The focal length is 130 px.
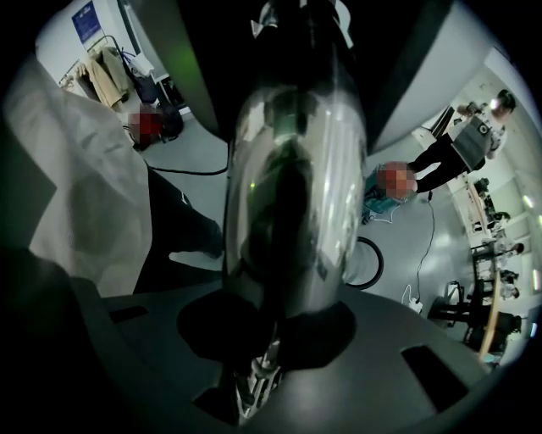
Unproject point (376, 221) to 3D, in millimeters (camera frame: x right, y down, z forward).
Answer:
(968, 87, 942)

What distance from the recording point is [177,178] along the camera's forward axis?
1077 millimetres

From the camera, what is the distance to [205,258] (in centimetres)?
87.1

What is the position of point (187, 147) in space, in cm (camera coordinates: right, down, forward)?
(-92.4, -74.6, 124.4)

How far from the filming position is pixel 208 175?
42.58 inches

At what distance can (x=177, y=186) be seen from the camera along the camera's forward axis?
1.04 m

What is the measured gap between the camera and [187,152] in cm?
121.2

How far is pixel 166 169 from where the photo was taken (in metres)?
1.13

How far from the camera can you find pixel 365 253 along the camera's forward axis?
84.7 centimetres

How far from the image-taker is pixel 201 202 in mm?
985

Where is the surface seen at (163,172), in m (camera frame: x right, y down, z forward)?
(-1.117, -0.420, 1.111)

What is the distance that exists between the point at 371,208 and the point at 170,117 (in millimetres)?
2314

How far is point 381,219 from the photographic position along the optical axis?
3.099ft
